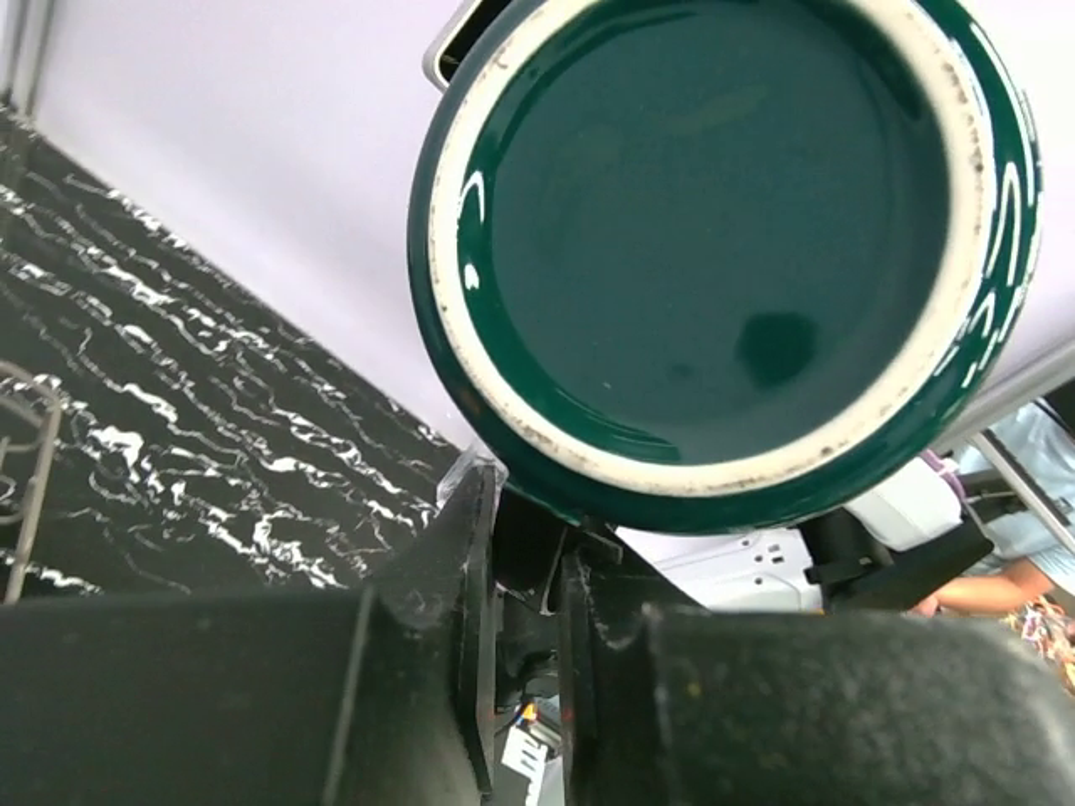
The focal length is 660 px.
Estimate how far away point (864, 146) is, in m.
0.079
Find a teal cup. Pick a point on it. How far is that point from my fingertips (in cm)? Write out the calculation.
Where the fingertips would meet: at (531, 494), depth ≈ 14.9 cm
Teal cup: at (723, 235), depth ≈ 8.3 cm
Ahead = object depth − fingertip depth = 8.3 − 14.9 = -6.6 cm
Right of the fingertips ≈ 2.5 cm
Down from the fingertips ≈ -4.1 cm
Straight-line distance = √(ahead² + right² + down²) = √((-6.6)² + 2.5² + (-4.1)²) = 8.2 cm
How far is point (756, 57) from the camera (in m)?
0.080
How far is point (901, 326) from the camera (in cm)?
7.8
